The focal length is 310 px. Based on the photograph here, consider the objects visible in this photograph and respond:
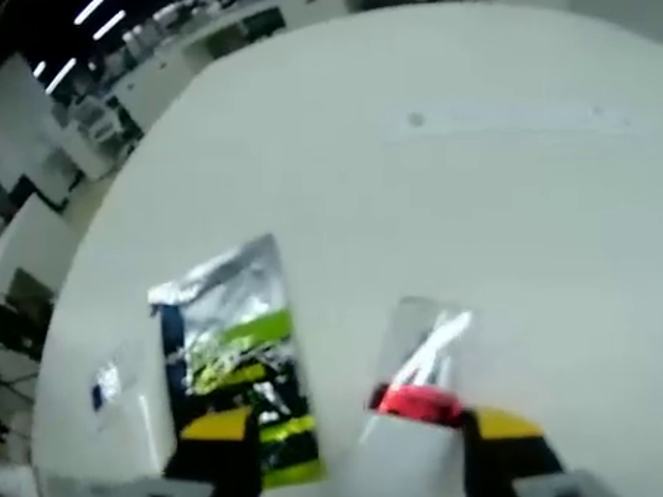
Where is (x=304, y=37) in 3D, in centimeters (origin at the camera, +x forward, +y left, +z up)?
(62.0, 7.9, 51.8)

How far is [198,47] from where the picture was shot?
6.382ft

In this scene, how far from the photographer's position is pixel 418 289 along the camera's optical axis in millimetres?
185

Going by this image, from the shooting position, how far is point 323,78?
41.2 centimetres

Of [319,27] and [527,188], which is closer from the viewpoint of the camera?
[527,188]

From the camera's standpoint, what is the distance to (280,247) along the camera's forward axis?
239mm

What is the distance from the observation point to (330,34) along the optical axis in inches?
22.69

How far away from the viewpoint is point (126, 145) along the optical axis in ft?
8.321

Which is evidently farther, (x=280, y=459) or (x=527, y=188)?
(x=527, y=188)

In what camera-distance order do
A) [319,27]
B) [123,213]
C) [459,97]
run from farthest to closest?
[319,27] > [123,213] > [459,97]

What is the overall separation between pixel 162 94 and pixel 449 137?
8.553 ft

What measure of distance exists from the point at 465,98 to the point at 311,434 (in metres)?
0.347

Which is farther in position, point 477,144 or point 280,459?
point 477,144

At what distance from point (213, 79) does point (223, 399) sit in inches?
28.15

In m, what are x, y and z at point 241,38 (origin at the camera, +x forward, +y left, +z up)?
(2.416, 0.929, 2.076)

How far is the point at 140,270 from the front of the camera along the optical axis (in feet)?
0.948

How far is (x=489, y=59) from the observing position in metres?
0.343

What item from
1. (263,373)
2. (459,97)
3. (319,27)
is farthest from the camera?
(319,27)

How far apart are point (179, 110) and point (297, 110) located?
378mm

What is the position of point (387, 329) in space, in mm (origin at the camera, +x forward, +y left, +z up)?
(176, -33, -48)

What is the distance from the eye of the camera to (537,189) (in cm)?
19.9

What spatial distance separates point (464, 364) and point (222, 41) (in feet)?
10.055

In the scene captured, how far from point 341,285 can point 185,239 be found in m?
0.179
